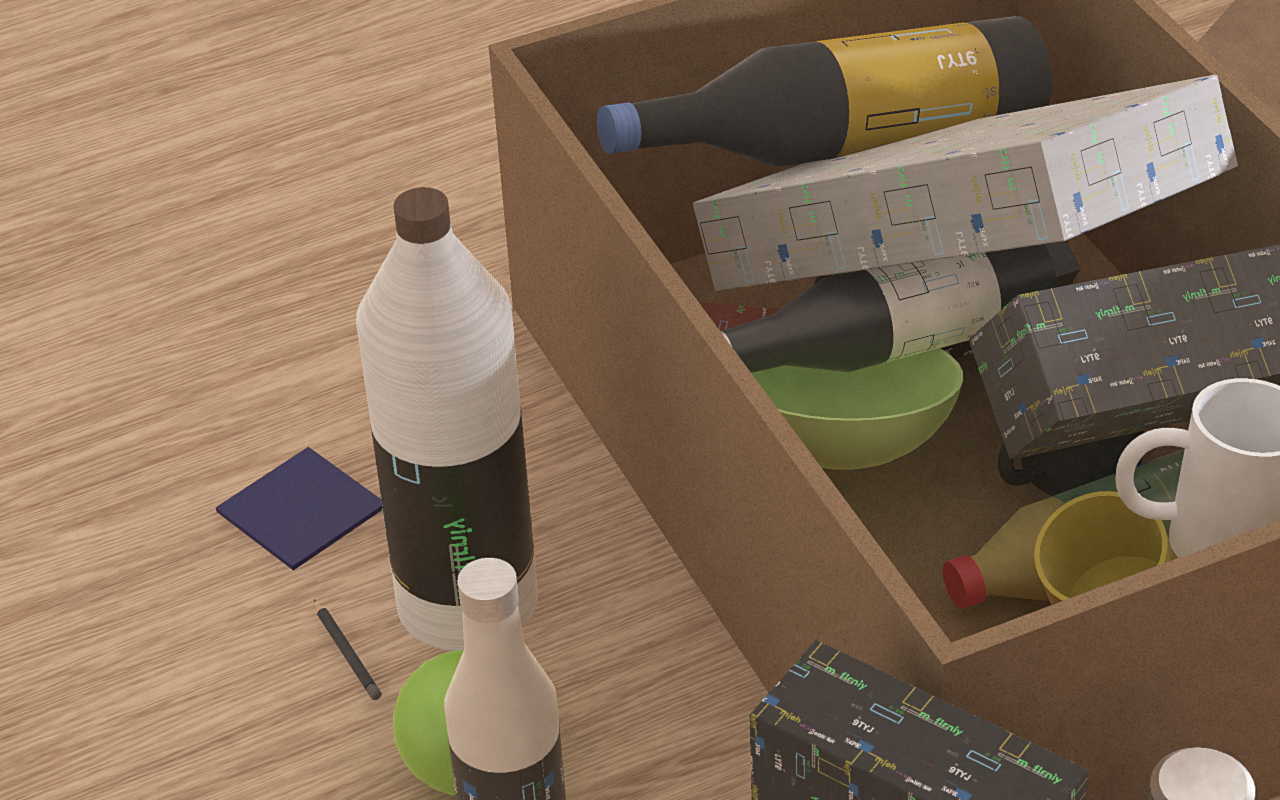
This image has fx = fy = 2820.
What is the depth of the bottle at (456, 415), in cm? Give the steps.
Real size ≈ 8.7 cm
Edge pixels: (371, 428), (520, 407)
Size in the image = √((520 − 371)² + (428 − 407)²) = 150 px
Distance = focal length × real size / size in the image = 2820 × 8.7 / 150 = 163.6 cm
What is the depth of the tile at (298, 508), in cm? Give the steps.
Real size ≈ 7.7 cm
Edge pixels: (253, 539), (347, 476)
Size in the image = √((347 − 253)² + (539 − 476)²) = 113 px
Distance = focal length × real size / size in the image = 2820 × 7.7 / 113 = 192.2 cm
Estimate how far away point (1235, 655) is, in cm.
150.2
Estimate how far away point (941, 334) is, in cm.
172.9
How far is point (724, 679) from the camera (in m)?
1.692
